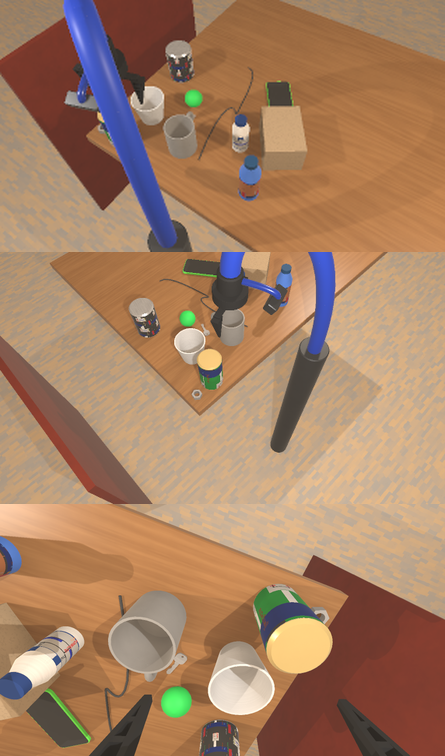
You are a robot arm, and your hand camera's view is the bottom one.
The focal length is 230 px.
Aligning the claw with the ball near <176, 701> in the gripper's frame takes 87 millimeters left and 175 millimeters down.
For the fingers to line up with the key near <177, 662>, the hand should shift 88 millimeters left.
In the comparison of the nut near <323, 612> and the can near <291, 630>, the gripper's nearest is the can.
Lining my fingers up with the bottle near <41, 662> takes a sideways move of 237 millimeters left.
